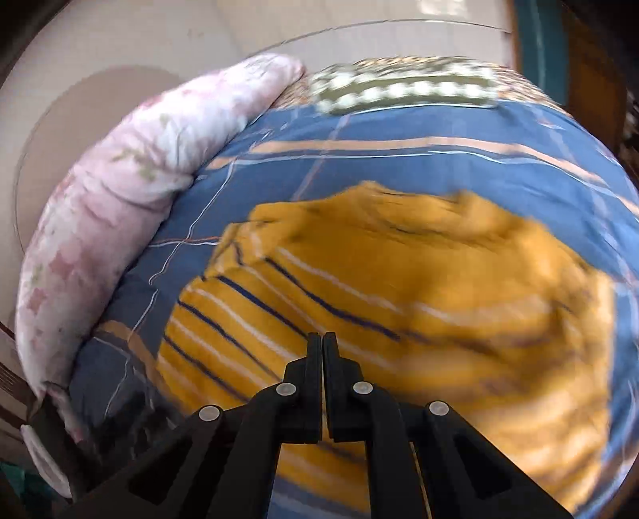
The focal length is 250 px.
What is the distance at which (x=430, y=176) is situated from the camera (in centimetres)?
25.5

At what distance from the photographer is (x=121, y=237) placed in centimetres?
33.5

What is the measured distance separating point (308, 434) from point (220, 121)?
65.7cm

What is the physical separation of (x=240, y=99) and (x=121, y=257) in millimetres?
537

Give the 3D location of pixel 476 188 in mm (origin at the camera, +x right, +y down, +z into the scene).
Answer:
(183, -98, 223)

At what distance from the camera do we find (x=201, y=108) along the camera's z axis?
0.46 metres

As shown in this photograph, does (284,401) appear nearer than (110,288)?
Yes

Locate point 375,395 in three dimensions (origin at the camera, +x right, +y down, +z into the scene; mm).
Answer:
(20, 41, 75)

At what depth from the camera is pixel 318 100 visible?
1.437 feet

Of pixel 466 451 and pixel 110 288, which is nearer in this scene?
pixel 466 451

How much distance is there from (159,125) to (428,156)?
0.53 m

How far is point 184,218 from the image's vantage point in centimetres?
40.3

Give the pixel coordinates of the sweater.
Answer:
(399, 300)

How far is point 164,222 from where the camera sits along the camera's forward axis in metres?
0.42

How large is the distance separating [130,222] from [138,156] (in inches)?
5.56

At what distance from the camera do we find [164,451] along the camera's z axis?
47mm

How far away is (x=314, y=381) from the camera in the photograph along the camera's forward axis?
0.09m
